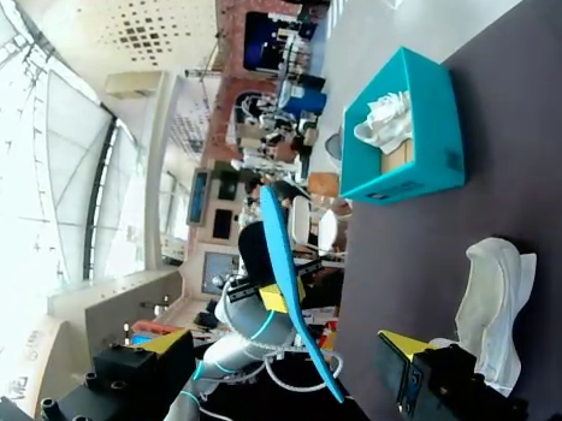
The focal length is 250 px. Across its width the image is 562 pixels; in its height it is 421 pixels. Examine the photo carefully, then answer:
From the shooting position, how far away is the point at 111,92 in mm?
5521

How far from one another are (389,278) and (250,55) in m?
6.913

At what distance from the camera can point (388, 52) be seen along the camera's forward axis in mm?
794

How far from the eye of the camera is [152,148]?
654.0 cm

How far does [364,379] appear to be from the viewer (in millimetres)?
625

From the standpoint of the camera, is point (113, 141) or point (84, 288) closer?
point (84, 288)

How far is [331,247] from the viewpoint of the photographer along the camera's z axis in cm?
218.8

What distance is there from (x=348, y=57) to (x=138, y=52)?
536.3 centimetres

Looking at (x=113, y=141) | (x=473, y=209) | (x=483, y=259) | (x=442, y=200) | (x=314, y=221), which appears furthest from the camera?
(x=113, y=141)

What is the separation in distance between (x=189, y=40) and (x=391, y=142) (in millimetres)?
6555

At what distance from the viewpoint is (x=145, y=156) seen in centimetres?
671.3

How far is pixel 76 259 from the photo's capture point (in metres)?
5.047

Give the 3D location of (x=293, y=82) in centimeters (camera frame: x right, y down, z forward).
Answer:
(22.7, -257.7, 461.2)

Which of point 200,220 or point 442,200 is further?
point 200,220

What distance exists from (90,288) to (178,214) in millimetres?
3585

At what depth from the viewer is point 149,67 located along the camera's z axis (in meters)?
5.552

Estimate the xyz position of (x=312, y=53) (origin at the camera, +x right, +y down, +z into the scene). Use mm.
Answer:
(761, -4038, 5539)

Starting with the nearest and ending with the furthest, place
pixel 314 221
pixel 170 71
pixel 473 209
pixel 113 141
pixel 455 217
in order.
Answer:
pixel 473 209
pixel 455 217
pixel 314 221
pixel 170 71
pixel 113 141

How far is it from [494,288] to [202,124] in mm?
7637

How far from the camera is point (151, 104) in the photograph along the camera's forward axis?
20.528 feet

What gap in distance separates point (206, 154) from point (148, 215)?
8.266 ft

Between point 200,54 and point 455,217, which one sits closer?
point 455,217

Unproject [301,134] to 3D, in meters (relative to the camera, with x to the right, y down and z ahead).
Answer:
(0.416, -1.597, 5.101)
